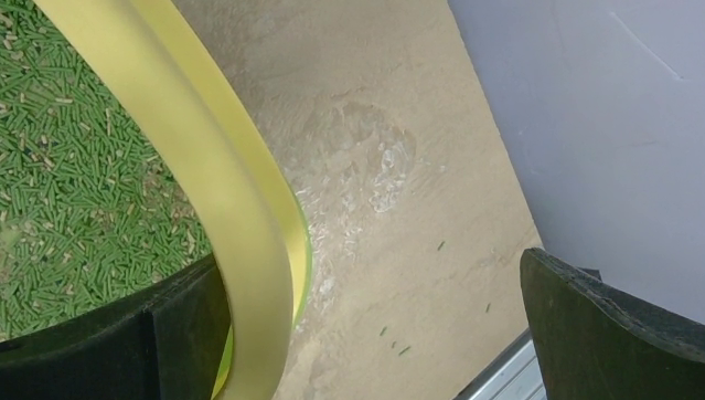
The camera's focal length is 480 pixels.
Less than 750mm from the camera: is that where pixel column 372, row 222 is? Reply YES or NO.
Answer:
YES
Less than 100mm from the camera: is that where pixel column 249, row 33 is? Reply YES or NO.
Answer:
NO
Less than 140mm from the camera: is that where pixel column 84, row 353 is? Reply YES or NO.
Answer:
YES
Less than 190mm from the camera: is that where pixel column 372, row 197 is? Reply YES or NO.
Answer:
NO
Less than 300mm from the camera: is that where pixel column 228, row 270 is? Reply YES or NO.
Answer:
YES
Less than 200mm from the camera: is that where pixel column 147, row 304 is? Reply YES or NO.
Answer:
YES
